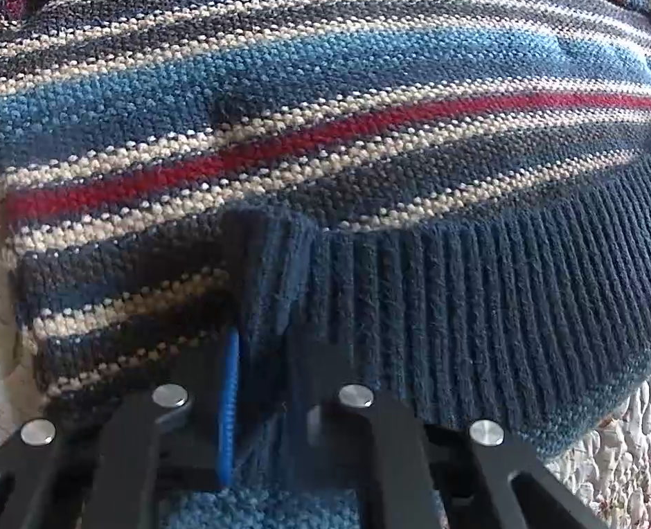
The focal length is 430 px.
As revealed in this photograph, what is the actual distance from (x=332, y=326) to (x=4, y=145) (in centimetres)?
12.3

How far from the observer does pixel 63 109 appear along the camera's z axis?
11.9cm

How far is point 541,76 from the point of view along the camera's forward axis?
189 mm

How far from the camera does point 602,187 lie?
17.8cm

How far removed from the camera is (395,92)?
0.522ft

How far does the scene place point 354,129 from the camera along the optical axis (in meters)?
0.150

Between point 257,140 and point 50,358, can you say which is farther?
point 257,140

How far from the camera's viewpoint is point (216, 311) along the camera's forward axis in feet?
0.427

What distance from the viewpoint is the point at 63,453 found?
6.0cm

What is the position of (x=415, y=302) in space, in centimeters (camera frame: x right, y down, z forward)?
(2.9, 1.2, 13.3)

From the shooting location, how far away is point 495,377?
134 millimetres

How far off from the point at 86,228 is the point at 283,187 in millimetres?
67

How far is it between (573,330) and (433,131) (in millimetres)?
97

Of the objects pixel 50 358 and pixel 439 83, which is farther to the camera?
pixel 439 83

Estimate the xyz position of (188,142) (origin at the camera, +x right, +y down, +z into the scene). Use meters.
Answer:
(-0.047, -0.042, 0.137)

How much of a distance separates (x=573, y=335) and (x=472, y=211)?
0.065 metres

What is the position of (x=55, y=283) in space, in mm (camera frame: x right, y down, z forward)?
(-81, 8, 110)

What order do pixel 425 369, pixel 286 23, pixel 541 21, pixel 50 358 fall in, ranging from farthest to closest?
pixel 541 21 > pixel 286 23 > pixel 425 369 > pixel 50 358

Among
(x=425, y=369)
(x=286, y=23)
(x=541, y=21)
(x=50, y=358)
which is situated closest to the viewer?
(x=50, y=358)

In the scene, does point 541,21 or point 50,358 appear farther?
point 541,21

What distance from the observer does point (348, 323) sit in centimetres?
12.6

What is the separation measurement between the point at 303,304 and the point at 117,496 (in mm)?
79

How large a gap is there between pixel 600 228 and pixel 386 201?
0.107 m
